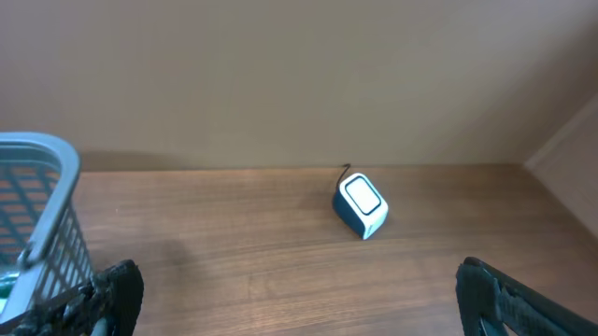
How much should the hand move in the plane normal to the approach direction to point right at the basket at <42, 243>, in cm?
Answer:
left 22.9 cm and down 10.6 cm
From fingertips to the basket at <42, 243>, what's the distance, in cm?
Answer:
28.9 cm
